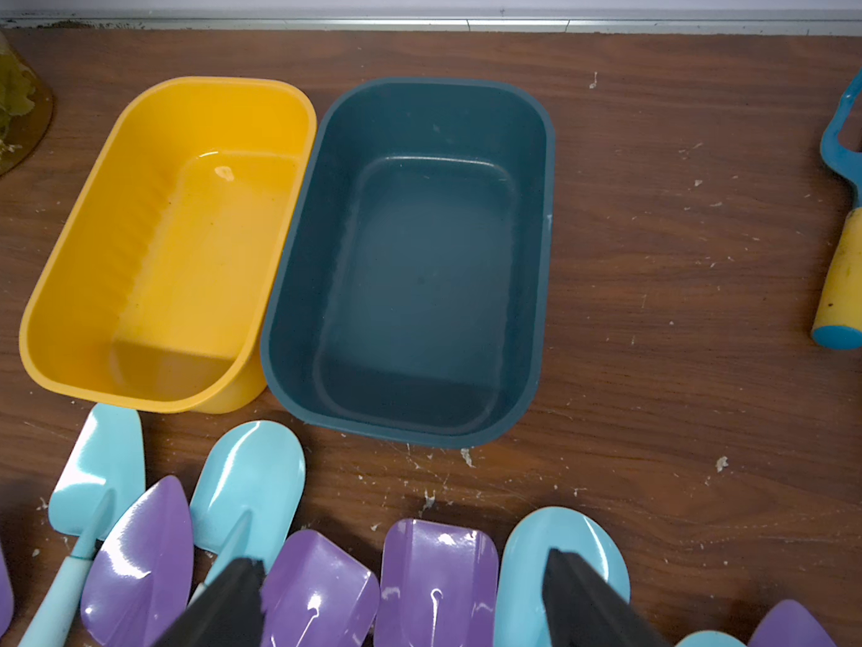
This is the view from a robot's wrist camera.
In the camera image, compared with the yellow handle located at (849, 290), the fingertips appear lower.
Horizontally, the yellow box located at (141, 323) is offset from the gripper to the left.
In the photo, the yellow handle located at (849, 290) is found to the right of the gripper.
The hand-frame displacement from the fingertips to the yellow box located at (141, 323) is 8.3 inches left, 2.1 inches down and 10.0 inches forward.
